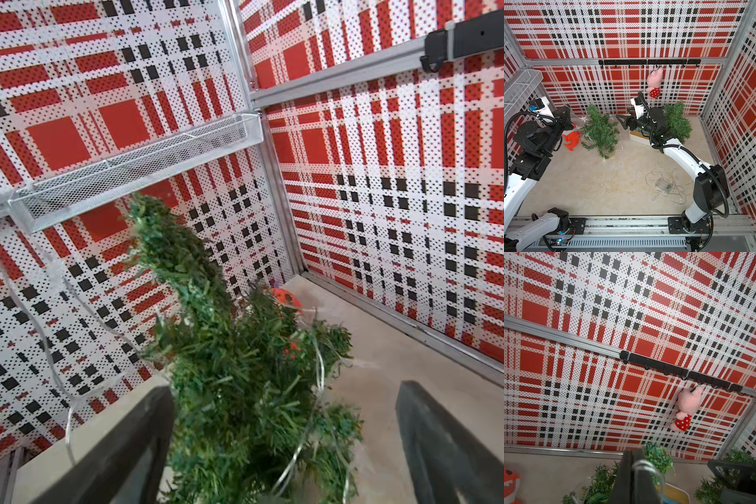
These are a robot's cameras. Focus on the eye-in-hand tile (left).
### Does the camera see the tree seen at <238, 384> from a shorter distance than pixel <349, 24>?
Yep

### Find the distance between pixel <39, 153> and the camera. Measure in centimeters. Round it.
54 centimeters

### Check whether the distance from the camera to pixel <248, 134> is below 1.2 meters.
Yep

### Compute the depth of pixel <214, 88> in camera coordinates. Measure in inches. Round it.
25 inches

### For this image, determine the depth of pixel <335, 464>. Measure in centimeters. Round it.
23 centimeters

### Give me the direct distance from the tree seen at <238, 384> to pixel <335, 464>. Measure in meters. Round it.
0.11 meters

